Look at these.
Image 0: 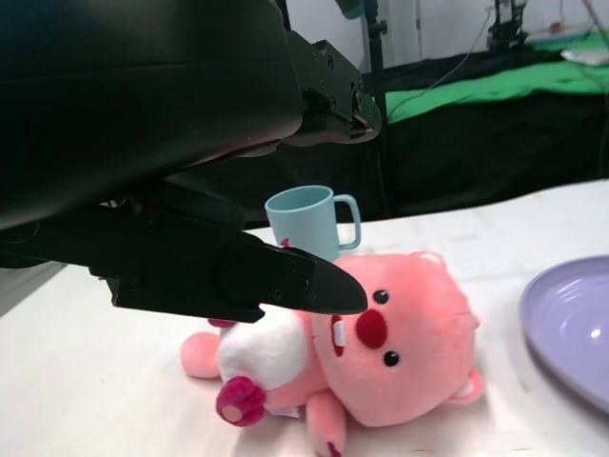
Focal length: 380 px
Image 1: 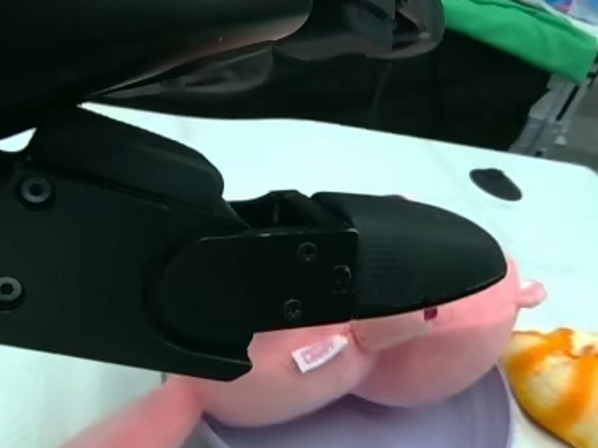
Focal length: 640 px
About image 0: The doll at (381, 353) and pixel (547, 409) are 133 mm apart.
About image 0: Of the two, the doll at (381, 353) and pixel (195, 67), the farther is the doll at (381, 353).
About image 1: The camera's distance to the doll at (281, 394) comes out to 270 mm.
